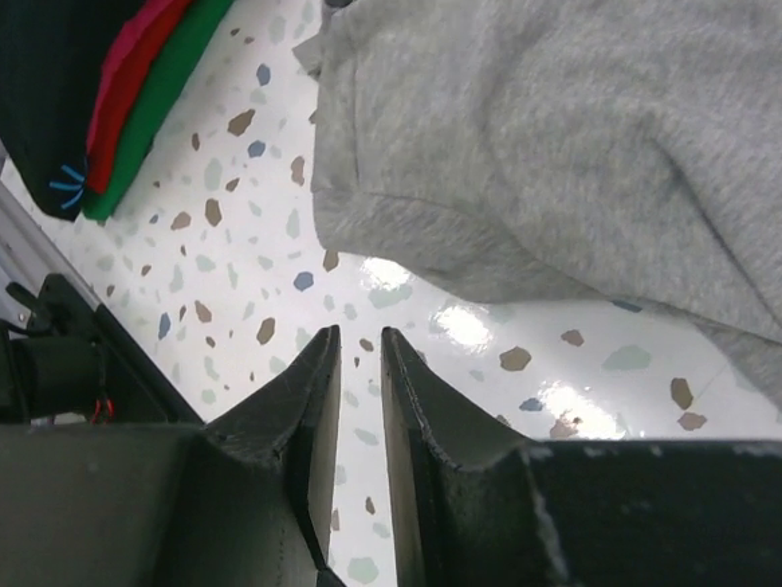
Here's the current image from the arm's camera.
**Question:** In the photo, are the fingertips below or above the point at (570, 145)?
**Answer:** Below

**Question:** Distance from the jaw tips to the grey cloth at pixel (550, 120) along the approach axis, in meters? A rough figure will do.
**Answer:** Approx. 0.11 m

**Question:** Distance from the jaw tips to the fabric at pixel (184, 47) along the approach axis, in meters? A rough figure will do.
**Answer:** Approx. 0.29 m

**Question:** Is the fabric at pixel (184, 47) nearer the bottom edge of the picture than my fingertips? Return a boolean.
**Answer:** False

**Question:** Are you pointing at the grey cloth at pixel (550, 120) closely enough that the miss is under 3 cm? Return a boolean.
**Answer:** False

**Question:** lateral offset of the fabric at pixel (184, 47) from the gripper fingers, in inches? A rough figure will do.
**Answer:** Left by 5 in

